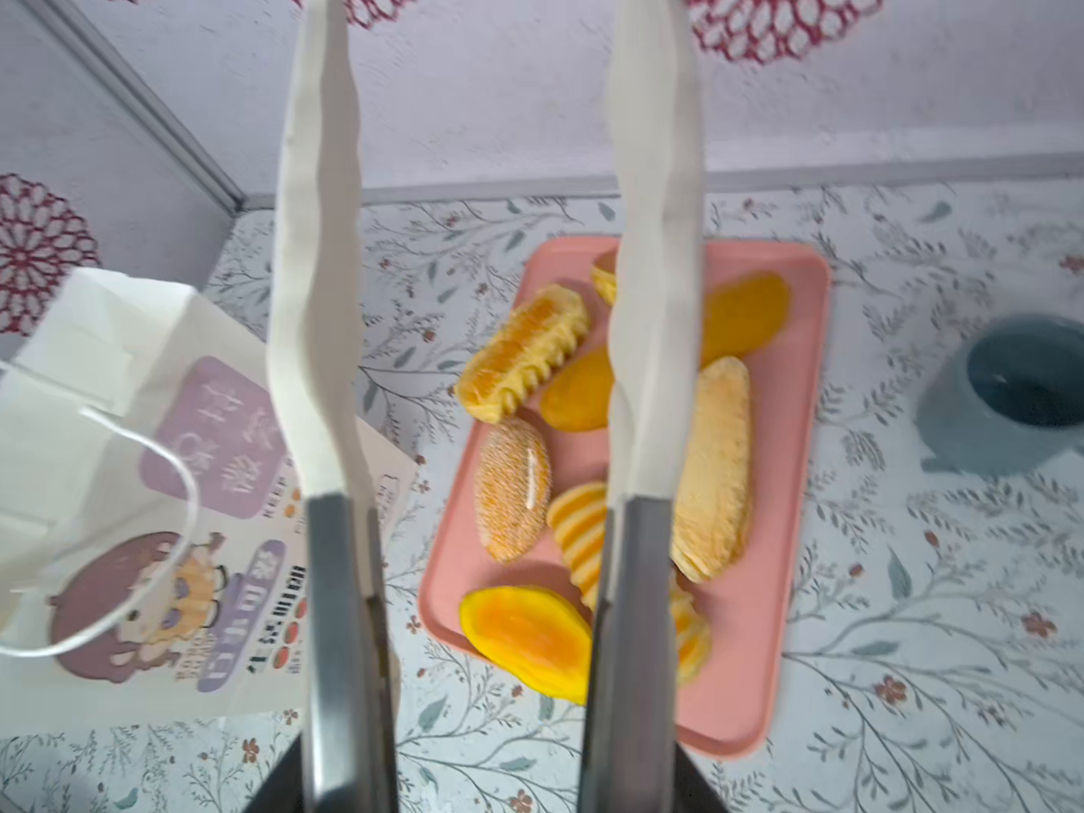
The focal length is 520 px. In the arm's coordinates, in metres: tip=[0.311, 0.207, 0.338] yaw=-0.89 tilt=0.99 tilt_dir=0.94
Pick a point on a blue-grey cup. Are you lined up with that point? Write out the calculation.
Blue-grey cup: at (1034, 390)
Where the gripper would land if lowered straight down: (480, 718)
Error right in the picture ≈ 0.266 m
Error up in the picture ≈ 0.168 m
Picture right, in the arm's axes = (cos(yaw), sin(yaw)) = (cos(-0.89), sin(-0.89)) = (0.629, -0.777)
Picture up, in the arm's axes = (-sin(yaw), cos(yaw)) = (0.777, 0.629)
Move = error right · picture right + error up · picture up = 0.266 · (0.629, -0.777) + 0.168 · (0.777, 0.629) = (0.298, -0.101) m
Goal = tip + move = (0.311, 0.207) + (0.298, -0.101) = (0.609, 0.106) m
Length of the move = √(0.298² + (-0.101)²) = 0.315 m
Lined up (within 0.02 m)? 0.315 ≥ 0.02, so no
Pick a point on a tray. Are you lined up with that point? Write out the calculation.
Tray: at (793, 421)
Where the gripper would land if lowered straight down: (480, 718)
Error right in the picture ≈ 0.134 m
Error up in the picture ≈ 0.183 m
Picture right, in the arm's axes = (cos(yaw), sin(yaw)) = (cos(-0.89), sin(-0.89)) = (0.629, -0.777)
Picture up, in the arm's axes = (-sin(yaw), cos(yaw)) = (0.777, 0.629)
Move = error right · picture right + error up · picture up = 0.134 · (0.629, -0.777) + 0.183 · (0.777, 0.629) = (0.226, 0.011) m
Goal = tip + move = (0.311, 0.207) + (0.226, 0.011) = (0.537, 0.218) m
Length of the move = √(0.226² + 0.011²) = 0.226 m
Lined up (within 0.02 m)? 0.226 ≥ 0.02, so no
